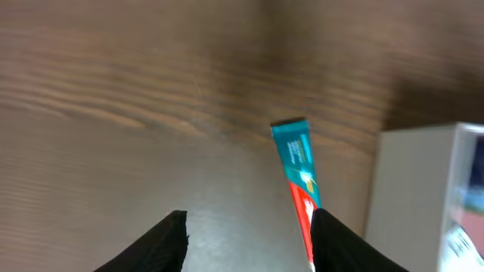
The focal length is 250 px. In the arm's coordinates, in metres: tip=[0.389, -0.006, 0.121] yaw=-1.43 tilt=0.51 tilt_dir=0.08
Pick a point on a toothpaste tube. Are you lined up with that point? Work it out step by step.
Toothpaste tube: pixel (290, 132)
Where the gripper would land: (237, 180)
Gap right in the picture ≈ 0.047 m
Gap up in the picture ≈ 0.045 m
Picture right, in the arm's axes = (cos(yaw), sin(yaw)) = (cos(-1.43), sin(-1.43)) = (0.140, -0.990)
Picture up, in the arm's axes = (-sin(yaw), cos(yaw)) = (0.990, 0.140)
Move = gap right × picture right + gap up × picture up = 0.047 × (0.140, -0.990) + 0.045 × (0.990, 0.140) = (0.051, -0.040) m
Target = tip + move = (0.389, -0.006) + (0.051, -0.040) = (0.440, -0.046) m
Length of the move = √(0.051² + (-0.040)²) = 0.065 m
Lined up (within 0.02 m)? 0.065 ≥ 0.02, so no
